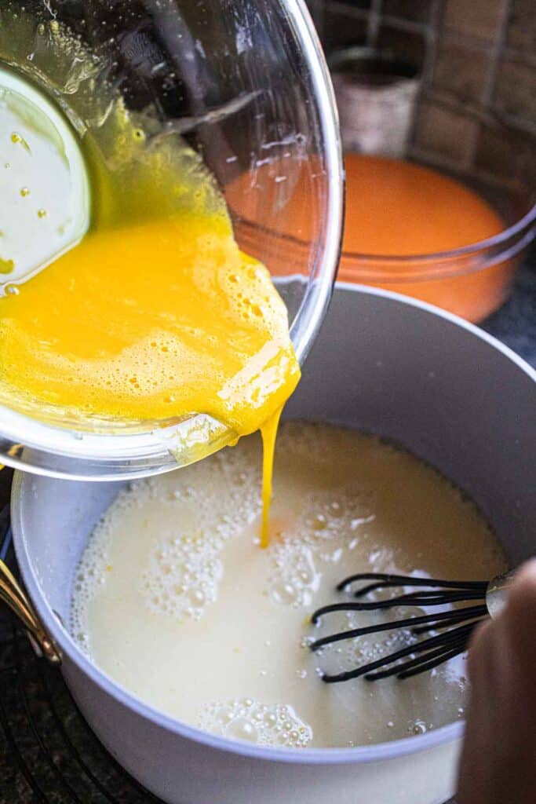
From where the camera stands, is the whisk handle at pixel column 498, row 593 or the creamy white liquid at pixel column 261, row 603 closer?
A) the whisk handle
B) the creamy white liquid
A
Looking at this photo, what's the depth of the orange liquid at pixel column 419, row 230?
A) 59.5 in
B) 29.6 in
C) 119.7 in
B
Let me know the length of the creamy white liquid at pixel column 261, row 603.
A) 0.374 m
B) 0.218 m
B
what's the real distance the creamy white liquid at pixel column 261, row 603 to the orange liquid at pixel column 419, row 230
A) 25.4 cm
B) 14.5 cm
A
